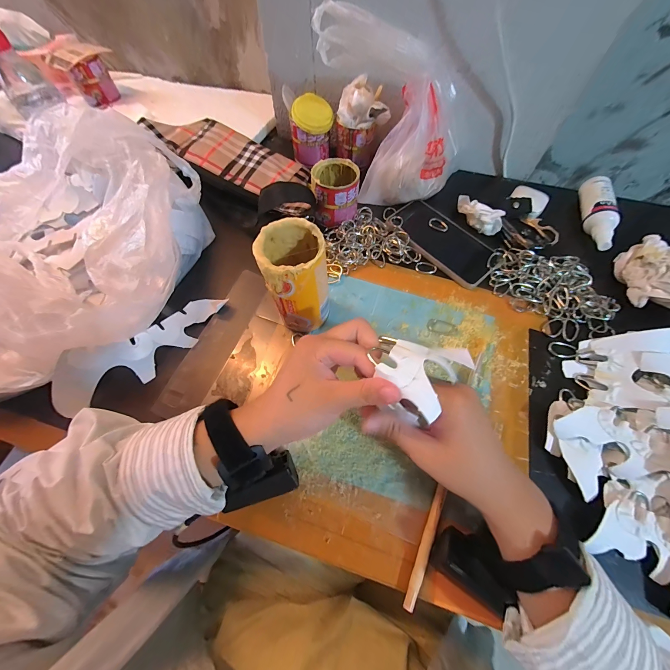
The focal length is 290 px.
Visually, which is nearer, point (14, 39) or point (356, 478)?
point (356, 478)

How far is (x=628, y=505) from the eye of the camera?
268mm

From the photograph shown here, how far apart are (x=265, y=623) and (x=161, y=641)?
3.95 inches

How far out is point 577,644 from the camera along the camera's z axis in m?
0.18

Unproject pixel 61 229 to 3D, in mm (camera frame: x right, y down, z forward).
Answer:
(-389, -150, 408)

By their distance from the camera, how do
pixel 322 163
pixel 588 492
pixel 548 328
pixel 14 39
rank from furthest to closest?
pixel 14 39 → pixel 322 163 → pixel 548 328 → pixel 588 492

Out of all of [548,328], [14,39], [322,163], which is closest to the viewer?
[548,328]

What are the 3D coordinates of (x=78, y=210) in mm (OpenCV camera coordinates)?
(-363, -176, 408)

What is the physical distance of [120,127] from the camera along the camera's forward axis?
1.265 feet

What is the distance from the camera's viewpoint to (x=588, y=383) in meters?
0.33

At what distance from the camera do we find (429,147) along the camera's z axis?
396 millimetres

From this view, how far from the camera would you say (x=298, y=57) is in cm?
44.8

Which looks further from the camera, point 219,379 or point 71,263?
point 71,263

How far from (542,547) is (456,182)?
0.54 m

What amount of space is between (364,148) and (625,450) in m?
0.53

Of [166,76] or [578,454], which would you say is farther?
[166,76]

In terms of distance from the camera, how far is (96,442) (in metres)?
0.24

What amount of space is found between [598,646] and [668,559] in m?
0.14

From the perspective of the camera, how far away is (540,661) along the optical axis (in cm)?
18.2

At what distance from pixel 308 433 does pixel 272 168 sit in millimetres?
433

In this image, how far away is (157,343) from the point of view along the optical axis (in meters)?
0.35

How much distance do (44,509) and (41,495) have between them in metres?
0.01

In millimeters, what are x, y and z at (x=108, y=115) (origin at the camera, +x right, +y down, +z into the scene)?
(-304, -294, 386)
